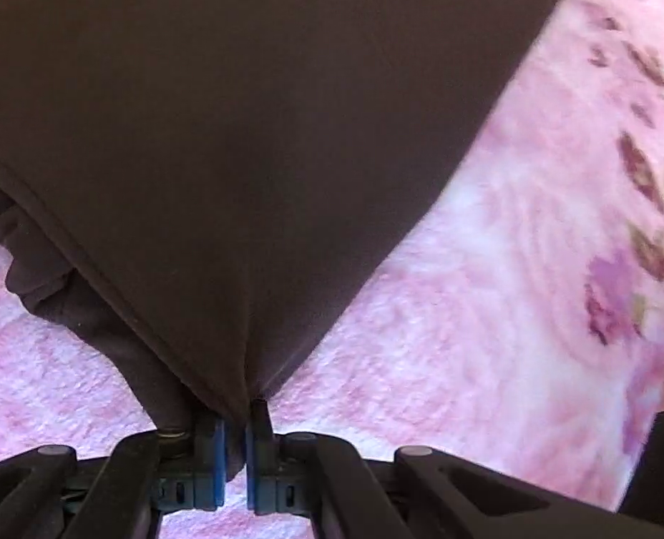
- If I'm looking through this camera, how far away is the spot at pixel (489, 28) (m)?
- 0.27 m.
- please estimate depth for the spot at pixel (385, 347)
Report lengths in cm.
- 19 cm.
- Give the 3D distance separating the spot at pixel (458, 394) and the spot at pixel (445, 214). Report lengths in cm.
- 7 cm.
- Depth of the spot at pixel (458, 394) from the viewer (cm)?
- 20 cm.
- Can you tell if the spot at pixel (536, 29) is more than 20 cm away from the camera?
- Yes.
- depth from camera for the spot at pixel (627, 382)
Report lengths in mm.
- 246 mm.
